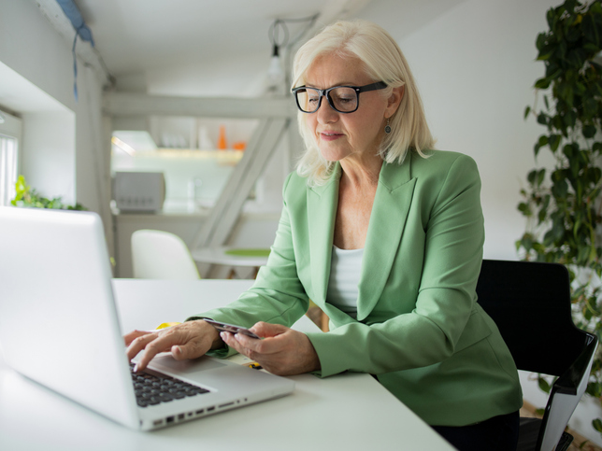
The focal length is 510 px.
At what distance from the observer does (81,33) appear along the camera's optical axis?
10.1 ft

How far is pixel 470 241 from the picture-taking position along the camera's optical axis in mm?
1107

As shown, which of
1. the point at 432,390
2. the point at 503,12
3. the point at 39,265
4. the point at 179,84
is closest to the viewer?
the point at 39,265

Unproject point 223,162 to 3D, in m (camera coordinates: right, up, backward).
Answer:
(-1.23, 1.01, -8.08)

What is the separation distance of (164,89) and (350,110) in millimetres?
5487

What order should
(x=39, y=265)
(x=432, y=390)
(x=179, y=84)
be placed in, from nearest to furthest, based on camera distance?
1. (x=39, y=265)
2. (x=432, y=390)
3. (x=179, y=84)

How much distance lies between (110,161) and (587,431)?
14.1 feet

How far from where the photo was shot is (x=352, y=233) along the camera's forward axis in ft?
4.31

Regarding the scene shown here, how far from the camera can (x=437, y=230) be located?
1.14m

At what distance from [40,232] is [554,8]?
233 cm

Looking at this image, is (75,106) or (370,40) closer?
(370,40)

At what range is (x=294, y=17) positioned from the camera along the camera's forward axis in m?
4.34

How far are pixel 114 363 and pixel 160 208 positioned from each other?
4499 millimetres

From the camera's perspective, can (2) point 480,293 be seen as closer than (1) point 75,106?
Yes

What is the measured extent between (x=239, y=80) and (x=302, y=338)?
614 centimetres

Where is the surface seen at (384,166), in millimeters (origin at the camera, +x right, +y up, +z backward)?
(210, 148, -1273)

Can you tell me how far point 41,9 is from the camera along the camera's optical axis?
2486 millimetres

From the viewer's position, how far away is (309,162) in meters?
1.45

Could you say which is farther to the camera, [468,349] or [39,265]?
[468,349]

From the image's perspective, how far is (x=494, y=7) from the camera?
10.0ft

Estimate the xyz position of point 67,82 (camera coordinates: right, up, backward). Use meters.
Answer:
(-1.43, 0.88, -3.10)

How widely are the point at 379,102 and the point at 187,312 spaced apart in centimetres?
78

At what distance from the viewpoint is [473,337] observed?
3.83 ft
